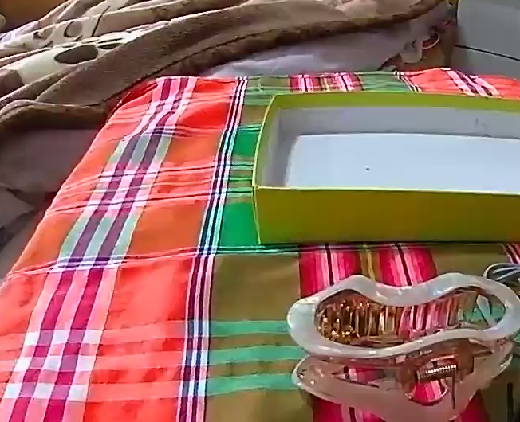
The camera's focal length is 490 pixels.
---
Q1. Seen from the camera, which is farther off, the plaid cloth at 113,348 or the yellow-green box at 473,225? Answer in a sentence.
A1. Of the plaid cloth at 113,348 and the yellow-green box at 473,225, the one with the larger depth is the yellow-green box.

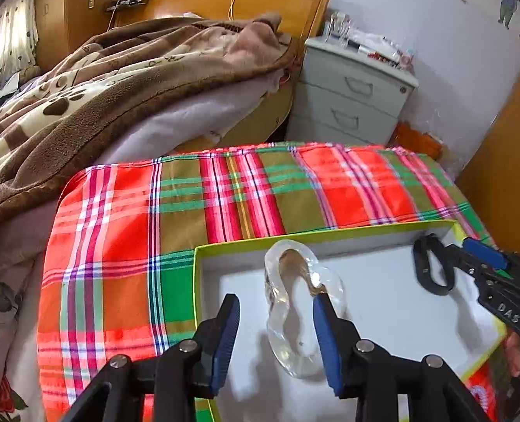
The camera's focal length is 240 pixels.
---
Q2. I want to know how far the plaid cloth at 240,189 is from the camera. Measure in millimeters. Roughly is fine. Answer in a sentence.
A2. From the viewpoint of this photo, the plaid cloth at 240,189 is 233 mm away.

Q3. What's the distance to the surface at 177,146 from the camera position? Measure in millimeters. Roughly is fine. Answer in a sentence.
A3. The surface at 177,146 has a depth from the camera of 434 mm.

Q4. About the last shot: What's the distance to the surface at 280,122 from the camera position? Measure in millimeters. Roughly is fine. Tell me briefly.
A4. The surface at 280,122 is at a depth of 837 mm.

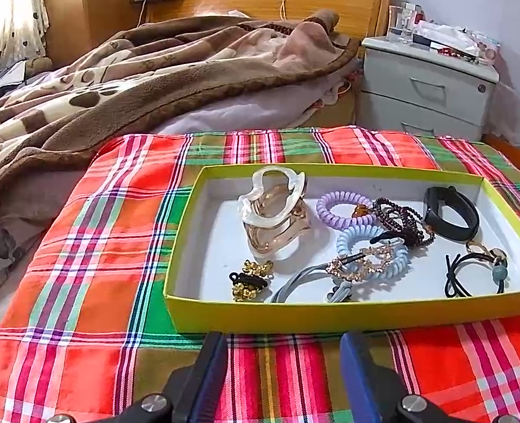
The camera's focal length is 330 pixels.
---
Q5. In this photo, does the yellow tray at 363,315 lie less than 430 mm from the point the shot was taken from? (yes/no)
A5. Yes.

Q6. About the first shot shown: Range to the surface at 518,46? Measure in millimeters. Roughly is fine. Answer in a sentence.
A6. The z-distance from the camera to the surface at 518,46 is 904 mm.

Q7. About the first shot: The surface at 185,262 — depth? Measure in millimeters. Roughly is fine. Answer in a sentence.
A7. As far as I can tell, the surface at 185,262 is 250 mm from the camera.

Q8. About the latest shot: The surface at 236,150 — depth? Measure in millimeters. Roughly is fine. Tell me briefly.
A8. The depth at the surface at 236,150 is 373 mm.

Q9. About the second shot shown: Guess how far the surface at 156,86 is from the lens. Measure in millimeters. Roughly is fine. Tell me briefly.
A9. The surface at 156,86 sits 393 mm from the camera.

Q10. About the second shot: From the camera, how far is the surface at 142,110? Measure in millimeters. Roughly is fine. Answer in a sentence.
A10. The z-distance from the camera to the surface at 142,110 is 354 mm.

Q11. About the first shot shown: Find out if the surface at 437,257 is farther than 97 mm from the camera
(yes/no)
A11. Yes.

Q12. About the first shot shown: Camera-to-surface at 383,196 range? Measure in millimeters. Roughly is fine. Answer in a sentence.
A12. The distance from the camera to the surface at 383,196 is 236 mm.

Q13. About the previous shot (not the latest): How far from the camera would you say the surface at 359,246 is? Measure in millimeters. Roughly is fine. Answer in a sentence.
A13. The image puts the surface at 359,246 at a depth of 197 mm.

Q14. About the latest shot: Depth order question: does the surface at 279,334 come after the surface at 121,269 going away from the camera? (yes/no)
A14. No.

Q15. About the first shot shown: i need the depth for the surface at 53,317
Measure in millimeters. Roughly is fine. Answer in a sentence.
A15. From where the picture was taken, the surface at 53,317 is about 226 mm away.

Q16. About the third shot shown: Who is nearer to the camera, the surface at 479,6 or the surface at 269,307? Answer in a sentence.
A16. Between the surface at 479,6 and the surface at 269,307, the one more in the foreground is the surface at 269,307.

